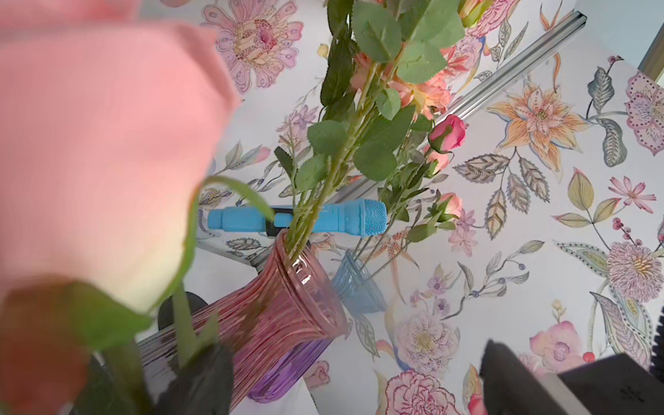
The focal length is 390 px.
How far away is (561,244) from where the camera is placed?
2.493 ft

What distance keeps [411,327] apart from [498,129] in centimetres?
45.5

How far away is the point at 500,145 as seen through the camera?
85.1 cm

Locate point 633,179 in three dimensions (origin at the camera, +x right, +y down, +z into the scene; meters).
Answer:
(0.611, -0.053, 0.743)

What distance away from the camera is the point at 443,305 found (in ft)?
2.64

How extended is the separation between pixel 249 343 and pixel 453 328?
22.11 inches

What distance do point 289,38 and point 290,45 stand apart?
0.037 feet

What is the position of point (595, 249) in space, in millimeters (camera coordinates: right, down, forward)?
(514, 74, 737)

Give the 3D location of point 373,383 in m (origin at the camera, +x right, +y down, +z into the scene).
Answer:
(0.086, 0.316, 0.812)

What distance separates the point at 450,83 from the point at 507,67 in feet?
0.58

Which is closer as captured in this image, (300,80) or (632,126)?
(300,80)

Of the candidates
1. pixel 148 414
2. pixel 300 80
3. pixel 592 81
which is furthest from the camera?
pixel 592 81

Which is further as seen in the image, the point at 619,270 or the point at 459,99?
the point at 459,99

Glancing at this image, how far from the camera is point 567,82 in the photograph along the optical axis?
83.5 centimetres

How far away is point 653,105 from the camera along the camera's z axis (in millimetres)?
762

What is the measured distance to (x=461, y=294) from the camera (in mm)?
799

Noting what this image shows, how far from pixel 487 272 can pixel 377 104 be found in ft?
2.05

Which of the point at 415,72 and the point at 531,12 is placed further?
the point at 531,12

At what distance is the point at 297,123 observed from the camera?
2.128ft

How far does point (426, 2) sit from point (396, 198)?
1.397 ft

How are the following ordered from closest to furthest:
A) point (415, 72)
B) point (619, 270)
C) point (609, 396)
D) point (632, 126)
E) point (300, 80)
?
point (609, 396) < point (415, 72) < point (300, 80) < point (619, 270) < point (632, 126)

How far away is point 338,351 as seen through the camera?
85.0 cm

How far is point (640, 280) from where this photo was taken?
0.70 metres
